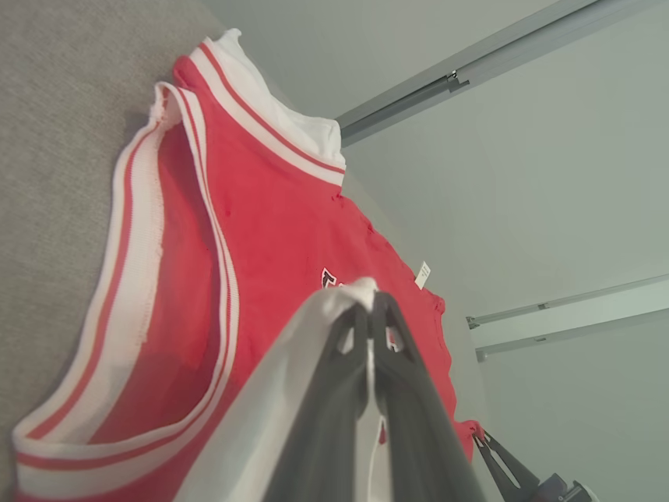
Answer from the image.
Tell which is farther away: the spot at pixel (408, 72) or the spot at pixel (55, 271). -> the spot at pixel (408, 72)
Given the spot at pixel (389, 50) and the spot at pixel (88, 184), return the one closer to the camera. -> the spot at pixel (88, 184)
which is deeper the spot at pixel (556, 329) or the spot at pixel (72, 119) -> the spot at pixel (556, 329)
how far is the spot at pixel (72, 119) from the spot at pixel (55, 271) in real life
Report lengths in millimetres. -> roughly 72 mm
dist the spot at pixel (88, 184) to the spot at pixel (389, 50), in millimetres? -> roughly 530 mm
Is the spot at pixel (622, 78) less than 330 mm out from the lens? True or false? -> false
